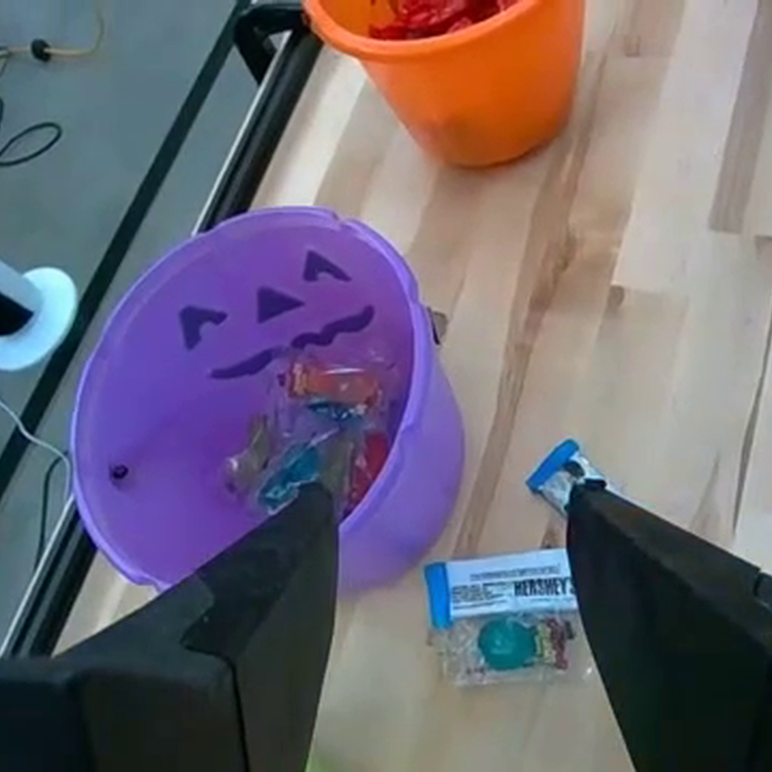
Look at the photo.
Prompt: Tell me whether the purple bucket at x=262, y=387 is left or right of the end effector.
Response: left

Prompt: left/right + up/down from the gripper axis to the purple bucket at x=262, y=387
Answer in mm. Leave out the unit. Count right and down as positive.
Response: -90, 86

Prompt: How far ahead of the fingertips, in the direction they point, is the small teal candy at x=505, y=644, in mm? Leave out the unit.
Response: 184

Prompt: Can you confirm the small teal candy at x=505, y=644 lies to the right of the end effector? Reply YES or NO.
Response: YES.

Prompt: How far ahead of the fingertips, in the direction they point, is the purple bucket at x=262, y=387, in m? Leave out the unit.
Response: 0.302

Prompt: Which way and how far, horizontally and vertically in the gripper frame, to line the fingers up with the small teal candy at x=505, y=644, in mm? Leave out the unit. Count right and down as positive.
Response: 45, 179

